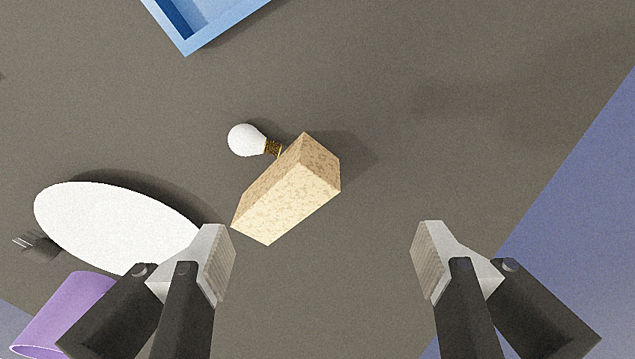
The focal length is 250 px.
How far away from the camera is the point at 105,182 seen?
269mm

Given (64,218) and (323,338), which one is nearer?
(64,218)

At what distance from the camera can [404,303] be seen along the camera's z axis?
42.3cm

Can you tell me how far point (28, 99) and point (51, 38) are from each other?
0.228ft

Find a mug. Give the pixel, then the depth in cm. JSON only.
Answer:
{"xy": [61, 315], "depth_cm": 34.7}

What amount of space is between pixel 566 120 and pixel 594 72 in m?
0.038

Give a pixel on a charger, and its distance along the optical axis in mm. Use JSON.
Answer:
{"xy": [38, 248], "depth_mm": 327}

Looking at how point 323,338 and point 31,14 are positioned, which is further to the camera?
point 323,338

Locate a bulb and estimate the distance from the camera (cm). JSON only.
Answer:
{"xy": [251, 141], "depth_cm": 20.2}

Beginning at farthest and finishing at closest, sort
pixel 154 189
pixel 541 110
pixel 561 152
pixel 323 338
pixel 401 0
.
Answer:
pixel 323 338, pixel 154 189, pixel 561 152, pixel 541 110, pixel 401 0

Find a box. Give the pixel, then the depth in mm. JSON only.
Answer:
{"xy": [288, 191], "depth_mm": 203}

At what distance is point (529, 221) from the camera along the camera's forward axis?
140.2 cm

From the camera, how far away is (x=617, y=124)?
101.8 centimetres

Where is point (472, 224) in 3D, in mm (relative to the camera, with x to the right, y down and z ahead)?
(177, 51, 289)

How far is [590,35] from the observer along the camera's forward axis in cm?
16.6

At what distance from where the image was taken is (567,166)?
45.57 inches

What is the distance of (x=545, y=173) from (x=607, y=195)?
5.235 feet

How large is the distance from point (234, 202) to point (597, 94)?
32.7cm

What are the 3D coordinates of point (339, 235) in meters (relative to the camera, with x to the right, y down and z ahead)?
(0.027, 0.068, 0.312)

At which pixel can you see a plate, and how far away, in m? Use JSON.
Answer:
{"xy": [111, 225], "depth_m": 0.311}

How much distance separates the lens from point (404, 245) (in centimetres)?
32.0

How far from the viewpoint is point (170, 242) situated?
329 mm
